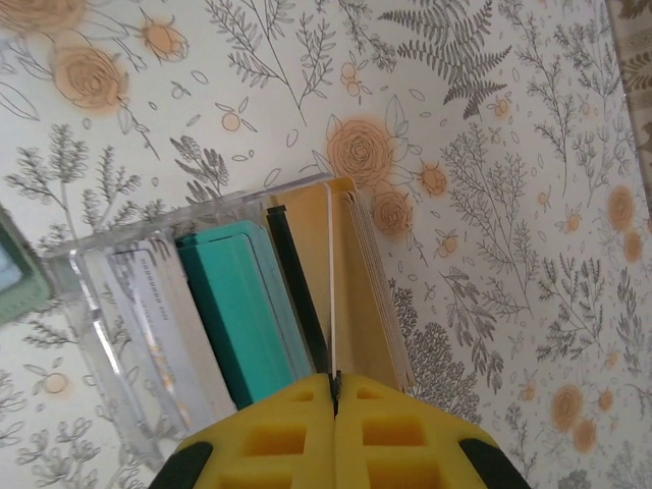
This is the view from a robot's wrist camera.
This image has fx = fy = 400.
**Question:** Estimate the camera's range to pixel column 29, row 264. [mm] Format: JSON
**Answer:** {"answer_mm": 172}

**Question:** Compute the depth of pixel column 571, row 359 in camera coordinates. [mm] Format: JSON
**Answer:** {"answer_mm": 333}

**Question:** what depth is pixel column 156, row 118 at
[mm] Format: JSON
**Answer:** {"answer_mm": 190}

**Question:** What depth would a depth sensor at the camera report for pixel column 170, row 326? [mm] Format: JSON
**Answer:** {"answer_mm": 147}

